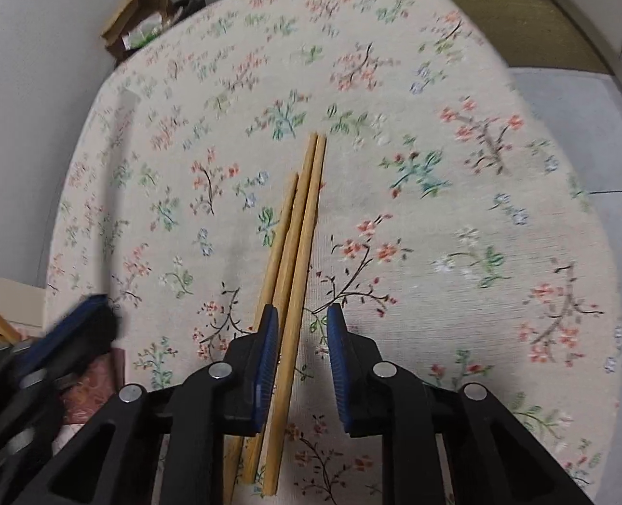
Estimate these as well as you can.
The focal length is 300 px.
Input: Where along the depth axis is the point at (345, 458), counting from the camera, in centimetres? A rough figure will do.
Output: 13
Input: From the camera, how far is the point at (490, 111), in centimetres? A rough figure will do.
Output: 15
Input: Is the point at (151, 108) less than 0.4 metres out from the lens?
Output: yes
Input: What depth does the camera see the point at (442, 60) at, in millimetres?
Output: 170
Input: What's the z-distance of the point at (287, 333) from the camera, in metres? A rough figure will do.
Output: 0.16
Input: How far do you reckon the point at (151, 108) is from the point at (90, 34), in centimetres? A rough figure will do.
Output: 53
